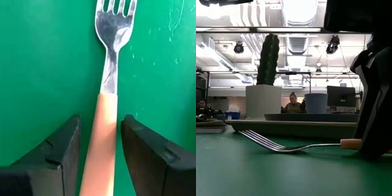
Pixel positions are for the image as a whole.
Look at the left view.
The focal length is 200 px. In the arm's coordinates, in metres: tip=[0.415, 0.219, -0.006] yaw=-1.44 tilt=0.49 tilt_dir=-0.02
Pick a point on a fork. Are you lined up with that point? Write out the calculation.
Fork: pixel (109, 40)
Where the gripper would land: (105, 127)
Gap right in the image ~ 0.001 m
Gap up in the image ~ 0.046 m
Image right, in the arm's axes = (cos(yaw), sin(yaw)) = (cos(-1.44), sin(-1.44)) = (0.130, -0.991)
Image up, in the arm's axes = (-sin(yaw), cos(yaw)) = (0.991, 0.130)
Move = gap right * image right + gap up * image up = 0.001 * (0.130, -0.991) + 0.046 * (0.991, 0.130) = (0.046, 0.005) m
New position = tip + move = (0.415, 0.219) + (0.046, 0.005) = (0.461, 0.224) m
Length of the move = sqrt(0.046**2 + 0.005**2) = 0.046 m
Lined up (within 0.02 m)? 0.046 >= 0.02, so no
